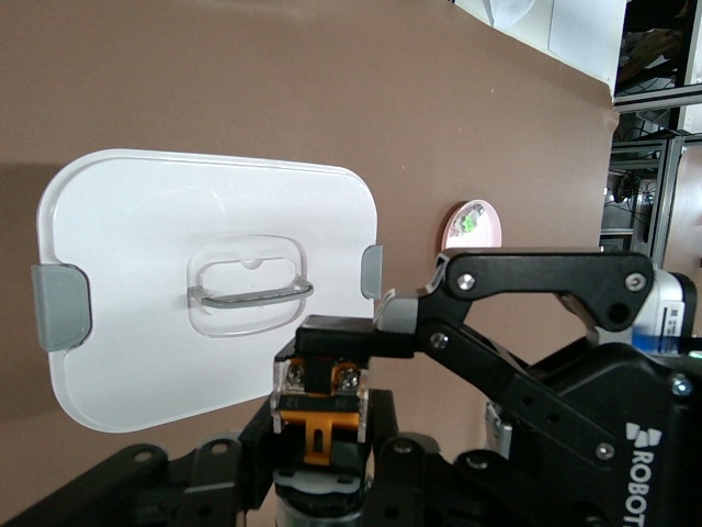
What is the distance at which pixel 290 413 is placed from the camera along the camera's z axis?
0.401 ft

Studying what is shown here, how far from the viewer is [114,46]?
0.44 meters

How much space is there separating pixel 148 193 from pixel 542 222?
0.94 metres

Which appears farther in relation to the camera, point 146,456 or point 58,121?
point 58,121

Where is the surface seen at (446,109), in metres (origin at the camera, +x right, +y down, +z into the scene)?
(0.168, -0.289, 0.771)

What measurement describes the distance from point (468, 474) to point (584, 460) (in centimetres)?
4.1

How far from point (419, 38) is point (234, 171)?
1.598 ft

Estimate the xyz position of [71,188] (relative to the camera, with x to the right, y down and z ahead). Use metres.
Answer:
(-0.208, -0.059, 0.310)

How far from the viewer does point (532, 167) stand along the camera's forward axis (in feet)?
3.22

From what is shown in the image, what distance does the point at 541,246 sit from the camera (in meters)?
1.06

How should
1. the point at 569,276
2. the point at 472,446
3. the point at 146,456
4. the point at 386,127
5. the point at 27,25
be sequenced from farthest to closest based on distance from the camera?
1. the point at 472,446
2. the point at 386,127
3. the point at 27,25
4. the point at 569,276
5. the point at 146,456

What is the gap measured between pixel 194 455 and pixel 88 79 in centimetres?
45.9

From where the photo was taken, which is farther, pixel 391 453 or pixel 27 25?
pixel 27 25

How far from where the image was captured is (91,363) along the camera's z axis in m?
0.33

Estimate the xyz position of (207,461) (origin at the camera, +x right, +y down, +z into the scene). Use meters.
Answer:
(-0.038, 0.050, 0.108)

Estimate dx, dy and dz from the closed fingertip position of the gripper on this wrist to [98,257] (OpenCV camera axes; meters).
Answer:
(-0.188, -0.071, 0.162)

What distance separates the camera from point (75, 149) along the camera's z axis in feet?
1.42

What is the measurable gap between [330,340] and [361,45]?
612 mm

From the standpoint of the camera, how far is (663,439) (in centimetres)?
12.0

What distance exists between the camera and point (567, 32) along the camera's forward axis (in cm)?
99.6

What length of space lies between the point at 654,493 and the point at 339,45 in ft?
2.08

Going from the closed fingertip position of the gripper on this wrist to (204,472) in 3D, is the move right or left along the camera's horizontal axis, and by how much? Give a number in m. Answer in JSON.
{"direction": "left", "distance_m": 0.026}

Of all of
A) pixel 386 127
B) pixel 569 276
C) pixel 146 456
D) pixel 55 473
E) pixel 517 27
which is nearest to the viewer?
pixel 146 456

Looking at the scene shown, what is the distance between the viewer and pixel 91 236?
32.2 cm

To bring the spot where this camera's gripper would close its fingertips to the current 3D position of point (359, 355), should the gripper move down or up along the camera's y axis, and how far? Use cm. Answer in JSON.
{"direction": "up", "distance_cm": 3.4}

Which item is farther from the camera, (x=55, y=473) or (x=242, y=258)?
(x=55, y=473)

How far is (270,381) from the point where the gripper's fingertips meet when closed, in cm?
29.4
